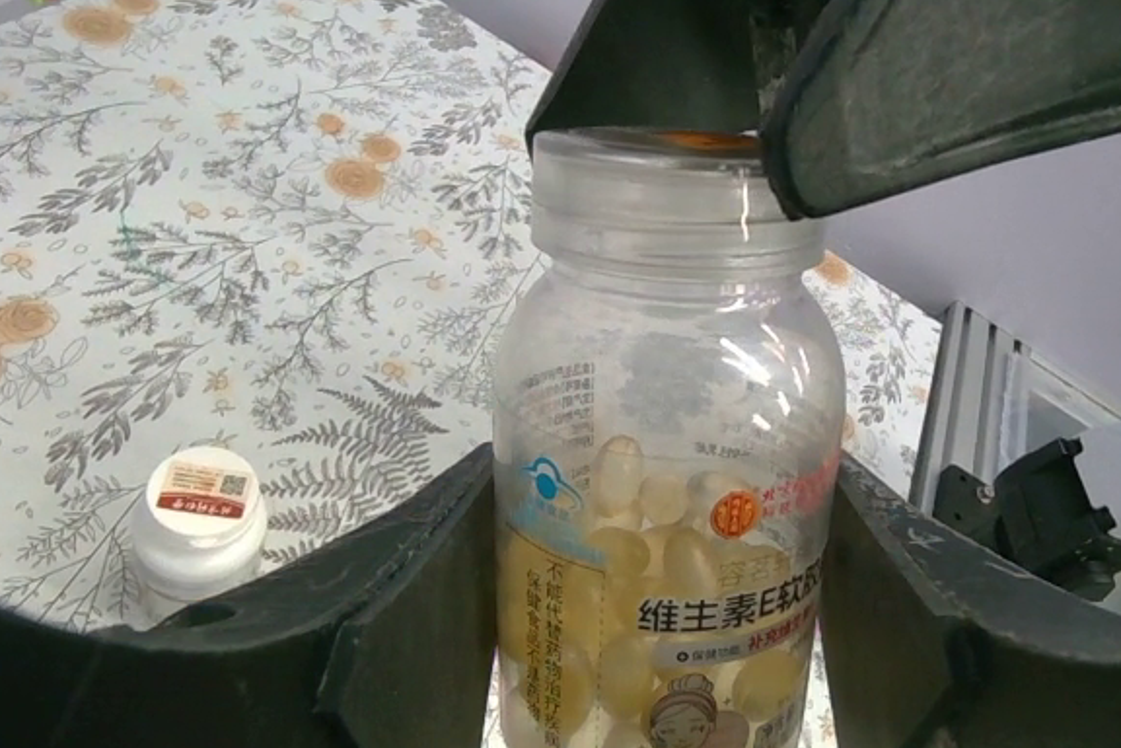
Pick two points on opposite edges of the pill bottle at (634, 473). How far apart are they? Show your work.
Actual size ~ 4.5 cm
Edge pixels: (495, 473), (833, 473)
Apparent size = 833 - 495 = 338 px
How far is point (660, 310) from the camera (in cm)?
10.0
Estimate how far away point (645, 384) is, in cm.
10.0
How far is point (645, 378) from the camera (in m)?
0.100
